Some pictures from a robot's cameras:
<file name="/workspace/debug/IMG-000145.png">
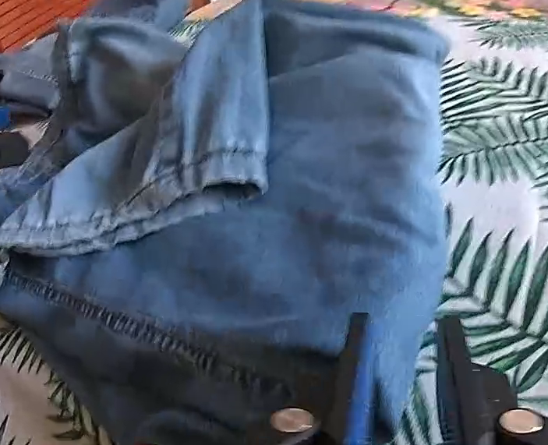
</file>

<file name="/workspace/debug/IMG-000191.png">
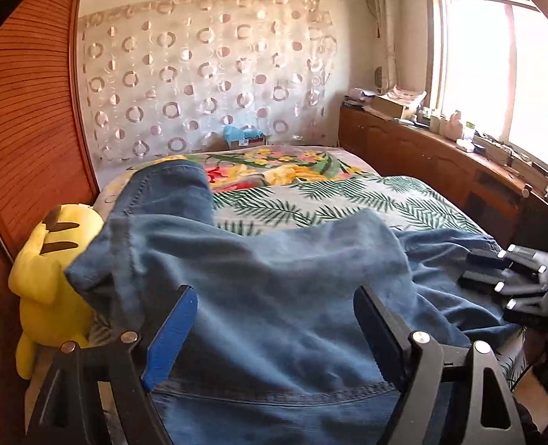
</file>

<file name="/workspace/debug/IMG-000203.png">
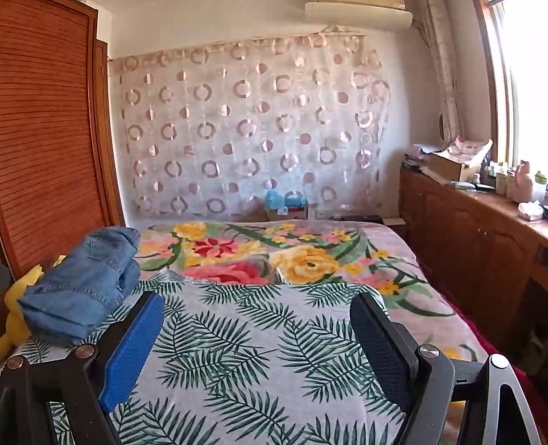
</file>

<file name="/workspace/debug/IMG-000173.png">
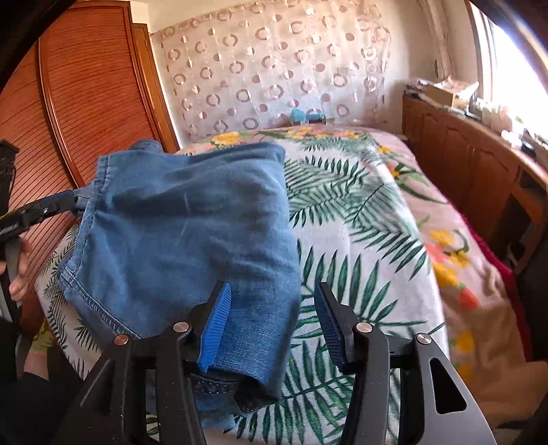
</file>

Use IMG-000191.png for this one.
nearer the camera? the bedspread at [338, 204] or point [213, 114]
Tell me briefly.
Should be the bedspread at [338, 204].
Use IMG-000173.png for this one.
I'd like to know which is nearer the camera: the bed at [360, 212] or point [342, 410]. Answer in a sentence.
Point [342, 410] is closer.
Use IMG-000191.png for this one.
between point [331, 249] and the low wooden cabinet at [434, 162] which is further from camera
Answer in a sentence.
It would be the low wooden cabinet at [434, 162].
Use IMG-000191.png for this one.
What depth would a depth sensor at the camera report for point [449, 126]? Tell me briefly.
Maybe 123.4 cm.
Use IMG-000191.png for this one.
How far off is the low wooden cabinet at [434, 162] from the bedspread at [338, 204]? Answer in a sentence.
The distance is about 129.0 cm.
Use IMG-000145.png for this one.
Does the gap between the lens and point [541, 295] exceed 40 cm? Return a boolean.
False
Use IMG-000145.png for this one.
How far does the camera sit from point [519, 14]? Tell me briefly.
Somewhere near 107.6 cm.
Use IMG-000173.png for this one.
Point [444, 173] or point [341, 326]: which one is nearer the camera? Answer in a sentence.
That would be point [341, 326].
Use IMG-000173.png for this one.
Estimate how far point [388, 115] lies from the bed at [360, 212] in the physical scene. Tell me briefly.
Estimated: 197.8 cm.
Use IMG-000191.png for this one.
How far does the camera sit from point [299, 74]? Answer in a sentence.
The depth is 172.1 cm.
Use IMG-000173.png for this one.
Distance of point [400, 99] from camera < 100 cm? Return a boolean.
False
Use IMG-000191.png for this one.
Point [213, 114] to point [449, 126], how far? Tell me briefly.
Roughly 179.2 cm in a straight line.
